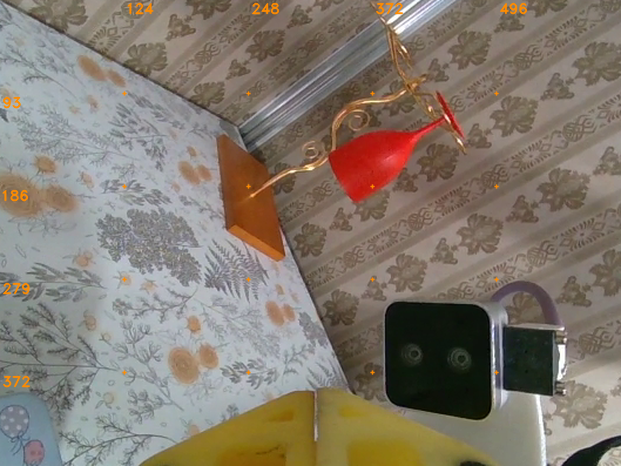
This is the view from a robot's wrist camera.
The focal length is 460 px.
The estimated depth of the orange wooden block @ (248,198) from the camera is 75.1 centimetres.
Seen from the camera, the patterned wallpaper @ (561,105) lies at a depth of 70.0 centimetres.
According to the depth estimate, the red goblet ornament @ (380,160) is 61.1 centimetres from the camera.
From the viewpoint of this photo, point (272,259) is 74.5 centimetres away.
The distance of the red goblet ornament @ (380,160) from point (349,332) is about 33.8 centimetres.
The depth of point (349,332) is 80.8 centimetres.
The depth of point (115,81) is 63.1 centimetres.
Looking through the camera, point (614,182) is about 65.4 centimetres away.
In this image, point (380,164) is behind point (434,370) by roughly 44.5 centimetres.
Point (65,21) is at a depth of 58.4 centimetres.
